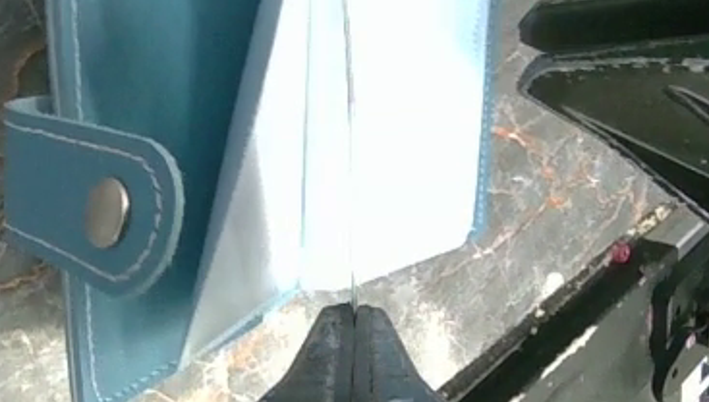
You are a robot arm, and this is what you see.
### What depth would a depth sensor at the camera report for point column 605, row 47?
Approximately 20.8 cm.

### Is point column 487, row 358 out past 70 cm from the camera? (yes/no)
no

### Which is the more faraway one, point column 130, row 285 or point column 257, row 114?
Point column 257, row 114.

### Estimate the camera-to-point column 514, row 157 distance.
Its depth is about 29.3 cm.

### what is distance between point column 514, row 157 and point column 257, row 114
It's about 14.7 cm.

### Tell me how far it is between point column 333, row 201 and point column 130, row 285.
Looks like 9.8 cm.

